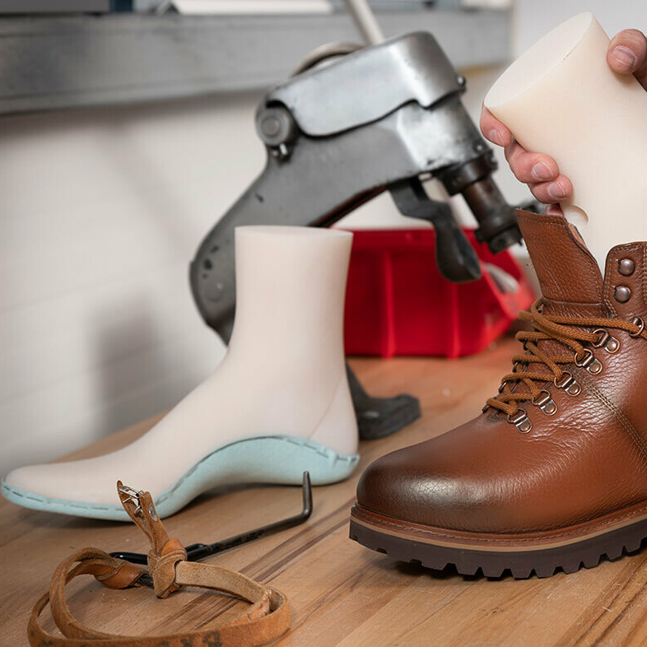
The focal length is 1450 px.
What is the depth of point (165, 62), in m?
1.475
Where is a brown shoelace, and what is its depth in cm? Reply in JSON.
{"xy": [583, 360], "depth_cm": 95.5}
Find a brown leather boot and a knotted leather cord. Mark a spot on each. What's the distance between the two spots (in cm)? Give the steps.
Brown leather boot: at (586, 413), depth ≈ 94.6 cm
Knotted leather cord: at (163, 584), depth ≈ 92.8 cm
Offset in the image plane ≈ 29.2 cm
Depth offset = 94.6 − 92.8 = 1.8 cm
Total distance = √(offset in the image plane² + depth offset²) = √(29.2² + 1.8²) = 29.3 cm
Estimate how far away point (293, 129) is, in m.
1.223
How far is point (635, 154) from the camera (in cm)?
97.5
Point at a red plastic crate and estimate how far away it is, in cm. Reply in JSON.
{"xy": [422, 297], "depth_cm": 153.8}
